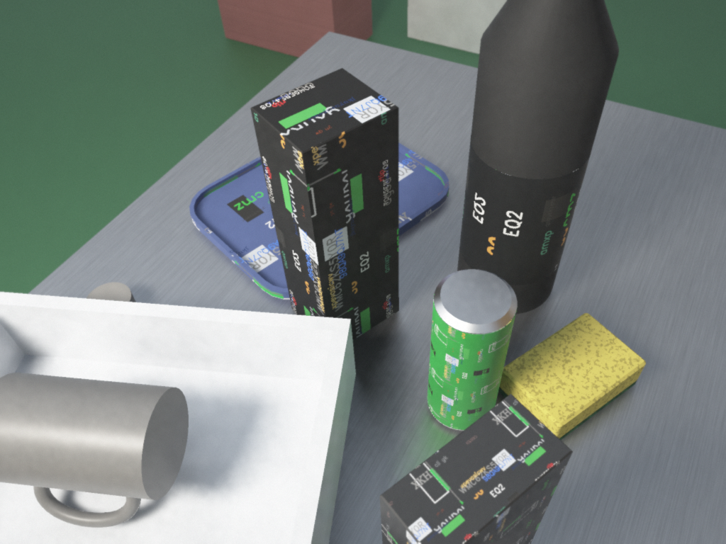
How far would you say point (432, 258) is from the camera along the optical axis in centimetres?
60.8

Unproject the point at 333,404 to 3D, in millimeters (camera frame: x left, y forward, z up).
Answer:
(20, 423, -89)

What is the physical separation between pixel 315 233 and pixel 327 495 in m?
0.174

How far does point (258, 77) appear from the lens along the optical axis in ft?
6.668

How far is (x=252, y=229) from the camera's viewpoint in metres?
0.641

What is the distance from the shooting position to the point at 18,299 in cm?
49.7

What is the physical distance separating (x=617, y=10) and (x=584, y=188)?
1883 mm

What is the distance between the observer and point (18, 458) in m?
0.396

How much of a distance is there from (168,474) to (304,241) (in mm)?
184

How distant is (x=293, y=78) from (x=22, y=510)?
0.586m

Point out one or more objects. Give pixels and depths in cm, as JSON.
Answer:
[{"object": "can", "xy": [468, 345], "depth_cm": 40.0}, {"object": "sponge", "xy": [572, 375], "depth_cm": 48.0}]

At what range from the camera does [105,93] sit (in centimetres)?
200.8

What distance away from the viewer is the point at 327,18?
1932 mm

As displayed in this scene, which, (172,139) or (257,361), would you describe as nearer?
(257,361)

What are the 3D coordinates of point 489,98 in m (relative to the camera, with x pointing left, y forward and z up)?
(-0.084, 0.421, 0.116)

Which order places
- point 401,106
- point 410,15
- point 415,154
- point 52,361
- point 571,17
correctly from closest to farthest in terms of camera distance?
point 571,17 → point 52,361 → point 415,154 → point 401,106 → point 410,15

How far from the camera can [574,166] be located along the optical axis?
17.47 inches

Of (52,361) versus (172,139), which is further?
(172,139)
